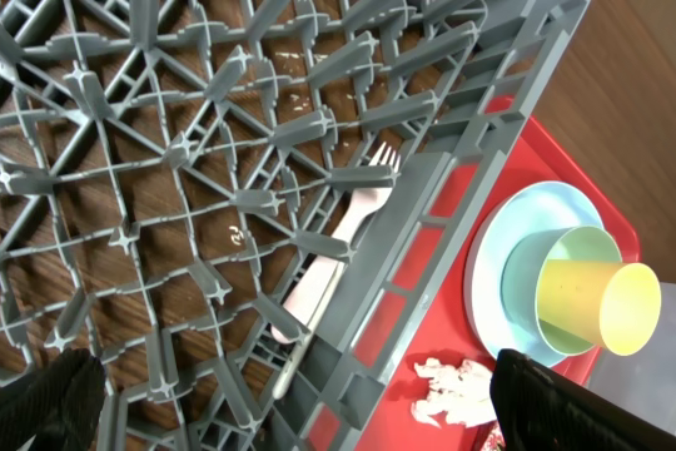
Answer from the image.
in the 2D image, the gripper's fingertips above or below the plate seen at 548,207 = Below.
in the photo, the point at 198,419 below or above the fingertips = Below.
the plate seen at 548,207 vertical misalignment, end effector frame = Down 8.6 cm.
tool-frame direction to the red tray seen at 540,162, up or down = Down.
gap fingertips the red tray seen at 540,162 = 39.8 cm.
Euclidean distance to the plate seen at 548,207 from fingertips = 39.7 cm.
